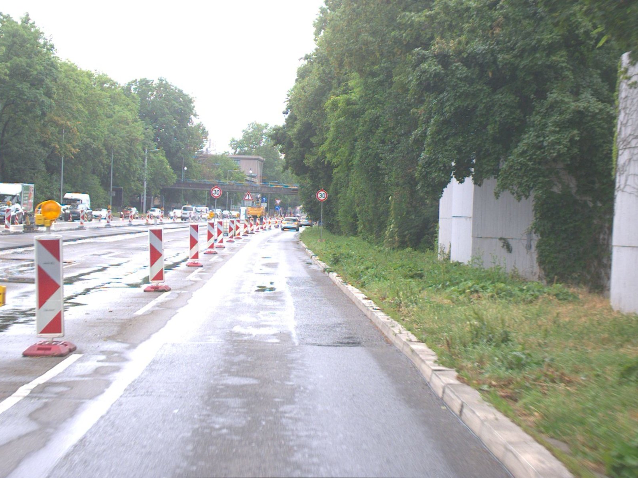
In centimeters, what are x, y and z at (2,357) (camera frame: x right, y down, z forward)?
(-329, 122, 1414)

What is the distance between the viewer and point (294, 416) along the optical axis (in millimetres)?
10484

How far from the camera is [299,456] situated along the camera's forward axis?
28.8 feet

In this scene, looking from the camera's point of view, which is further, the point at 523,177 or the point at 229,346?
the point at 523,177

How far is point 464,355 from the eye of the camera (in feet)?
44.4

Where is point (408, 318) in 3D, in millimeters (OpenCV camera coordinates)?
(1219, 1078, 18667)

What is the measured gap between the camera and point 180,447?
9.02 meters

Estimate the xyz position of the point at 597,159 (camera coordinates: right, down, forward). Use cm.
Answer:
(567, -160, 2791)

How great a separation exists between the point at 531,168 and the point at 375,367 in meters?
13.8

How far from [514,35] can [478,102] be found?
194 centimetres

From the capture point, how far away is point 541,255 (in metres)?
32.3

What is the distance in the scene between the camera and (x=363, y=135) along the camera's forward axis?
185 feet

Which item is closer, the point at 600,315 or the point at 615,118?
the point at 600,315

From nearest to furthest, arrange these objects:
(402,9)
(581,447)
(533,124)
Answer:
1. (581,447)
2. (533,124)
3. (402,9)

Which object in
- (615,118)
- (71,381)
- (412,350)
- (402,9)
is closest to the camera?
(71,381)

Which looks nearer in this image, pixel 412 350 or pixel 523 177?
pixel 412 350

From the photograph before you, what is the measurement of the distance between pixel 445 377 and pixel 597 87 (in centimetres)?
1645

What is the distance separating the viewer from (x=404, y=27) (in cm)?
3644

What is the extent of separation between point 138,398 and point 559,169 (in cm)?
1823

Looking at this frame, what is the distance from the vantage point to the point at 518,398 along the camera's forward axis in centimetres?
1073

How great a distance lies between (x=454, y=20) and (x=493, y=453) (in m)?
23.2

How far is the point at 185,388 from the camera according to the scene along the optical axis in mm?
11967

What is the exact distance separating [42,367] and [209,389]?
2.21m
